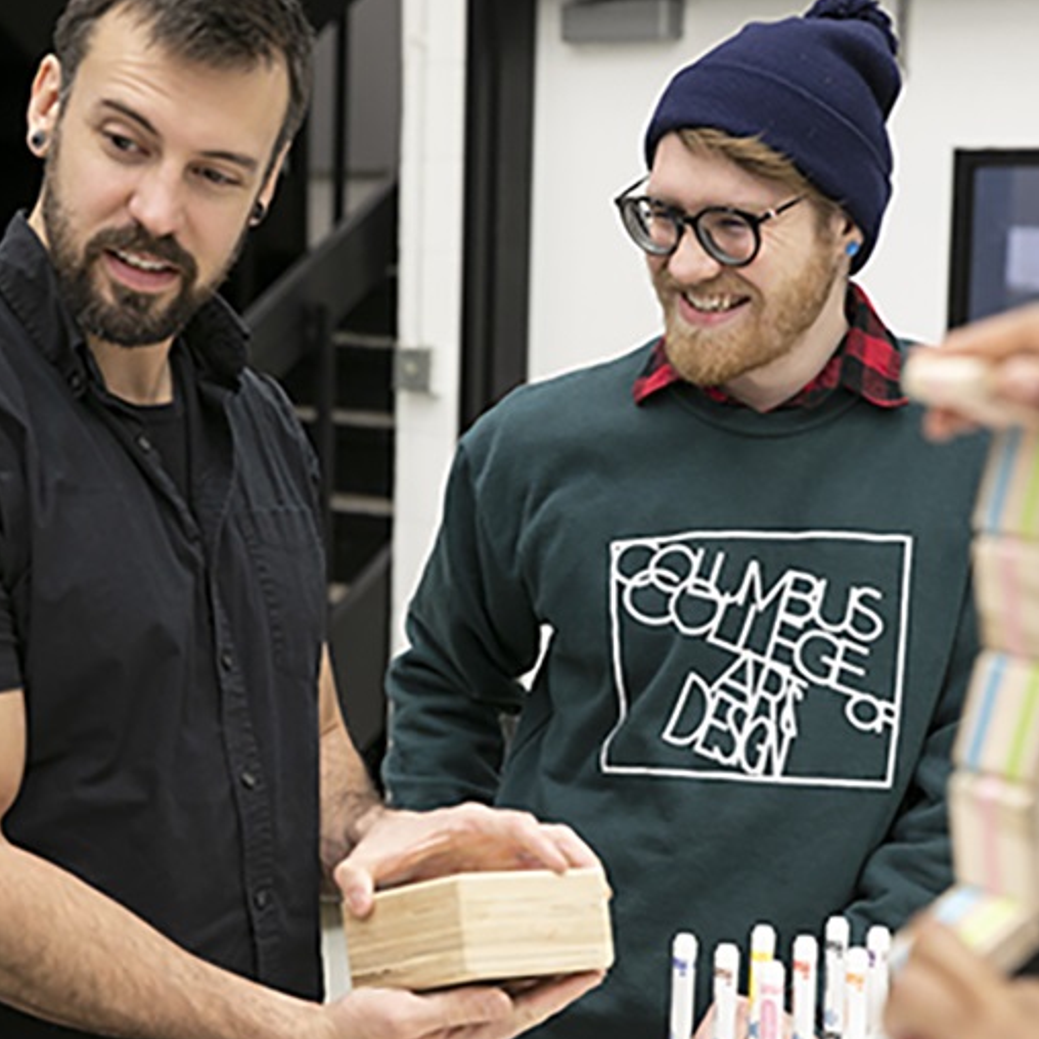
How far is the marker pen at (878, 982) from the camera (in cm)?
144.4
